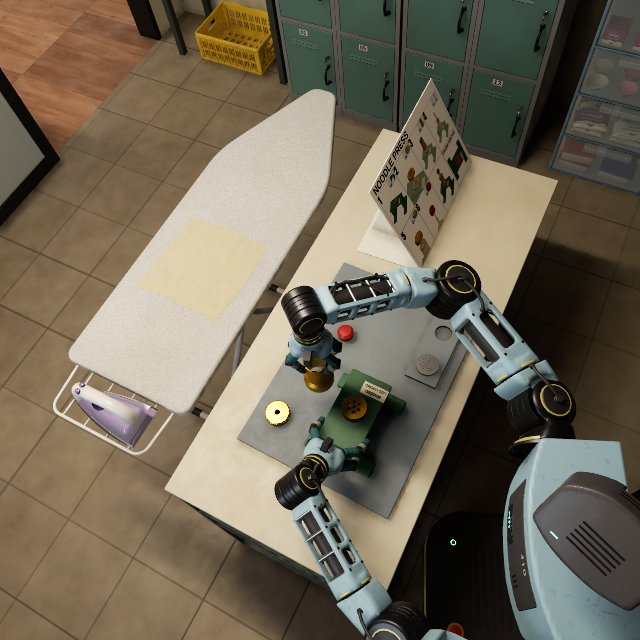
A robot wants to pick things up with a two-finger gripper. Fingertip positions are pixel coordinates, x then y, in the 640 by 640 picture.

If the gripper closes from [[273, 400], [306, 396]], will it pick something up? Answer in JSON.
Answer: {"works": false, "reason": "slips"}

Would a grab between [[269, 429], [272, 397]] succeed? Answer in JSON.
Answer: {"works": true}

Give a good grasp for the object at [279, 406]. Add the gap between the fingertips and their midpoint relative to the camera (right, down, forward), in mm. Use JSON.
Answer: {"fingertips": [[261, 420], [293, 406]], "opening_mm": 85, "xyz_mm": [-102, 227, 1443]}

